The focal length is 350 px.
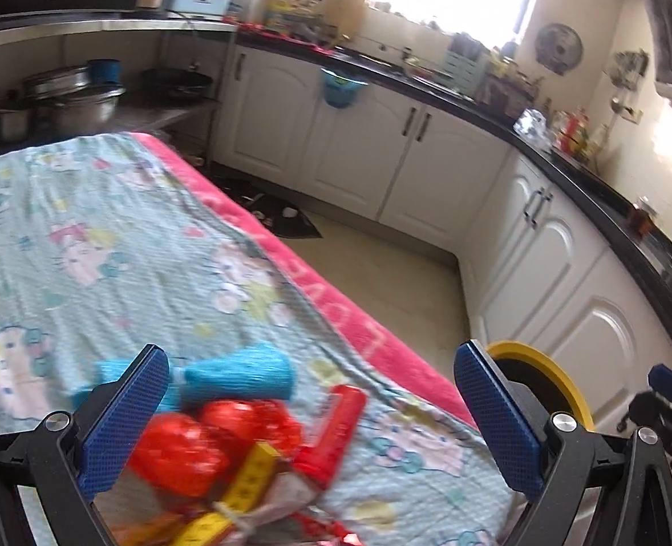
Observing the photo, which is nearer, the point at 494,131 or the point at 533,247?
the point at 533,247

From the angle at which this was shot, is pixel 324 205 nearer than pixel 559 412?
No

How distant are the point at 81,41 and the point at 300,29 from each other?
42.85 inches

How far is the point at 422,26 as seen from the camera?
1506mm

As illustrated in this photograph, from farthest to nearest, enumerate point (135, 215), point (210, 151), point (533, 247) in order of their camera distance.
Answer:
1. point (210, 151)
2. point (533, 247)
3. point (135, 215)

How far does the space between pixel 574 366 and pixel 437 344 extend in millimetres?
662

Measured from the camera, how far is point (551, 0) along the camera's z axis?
1.233 metres

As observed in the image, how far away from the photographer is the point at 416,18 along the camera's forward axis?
4.931 feet

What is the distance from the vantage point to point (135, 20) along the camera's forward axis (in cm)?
63.0

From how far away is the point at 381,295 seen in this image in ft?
4.512

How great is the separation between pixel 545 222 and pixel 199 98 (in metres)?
1.379

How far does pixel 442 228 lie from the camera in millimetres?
1563

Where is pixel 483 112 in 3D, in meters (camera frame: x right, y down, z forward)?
(0.690, -0.717, 1.389)

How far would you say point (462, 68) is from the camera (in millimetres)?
1559

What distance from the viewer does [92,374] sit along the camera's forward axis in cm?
21.9

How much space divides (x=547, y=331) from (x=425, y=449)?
64.8 cm

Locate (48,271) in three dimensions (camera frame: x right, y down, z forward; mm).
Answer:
(-285, 3, 265)
